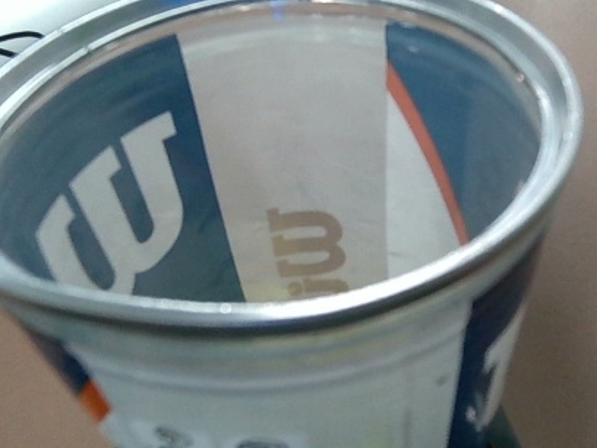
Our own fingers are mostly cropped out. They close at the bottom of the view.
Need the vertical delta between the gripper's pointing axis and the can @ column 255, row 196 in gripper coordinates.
up by 7.1 centimetres

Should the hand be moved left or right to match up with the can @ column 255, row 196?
left

